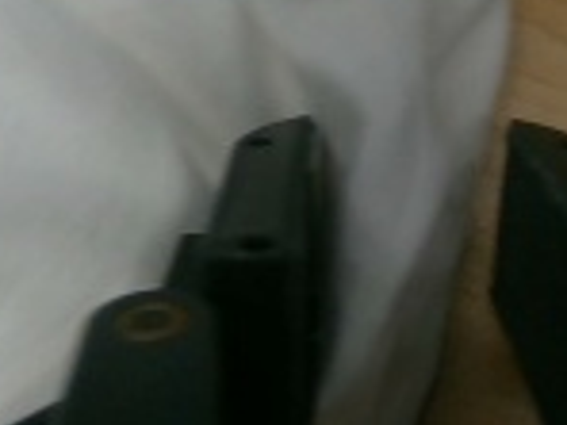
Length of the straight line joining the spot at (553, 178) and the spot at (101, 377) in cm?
4.6 centimetres
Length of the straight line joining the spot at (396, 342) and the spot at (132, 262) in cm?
3.1 centimetres
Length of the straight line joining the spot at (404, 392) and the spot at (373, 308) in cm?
1.0 centimetres
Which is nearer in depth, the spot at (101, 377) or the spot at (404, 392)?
the spot at (101, 377)
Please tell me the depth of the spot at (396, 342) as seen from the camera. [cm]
8.8 centimetres
